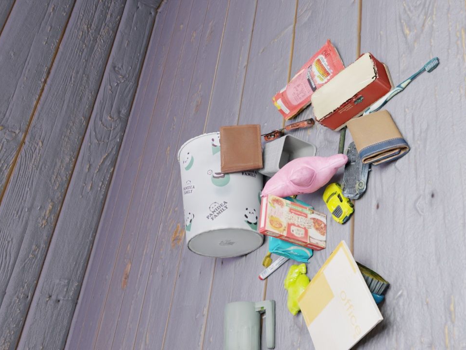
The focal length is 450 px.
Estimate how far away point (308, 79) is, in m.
1.09
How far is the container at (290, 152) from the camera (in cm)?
106.2
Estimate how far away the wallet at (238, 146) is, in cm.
106.1
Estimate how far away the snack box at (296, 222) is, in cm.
88.9
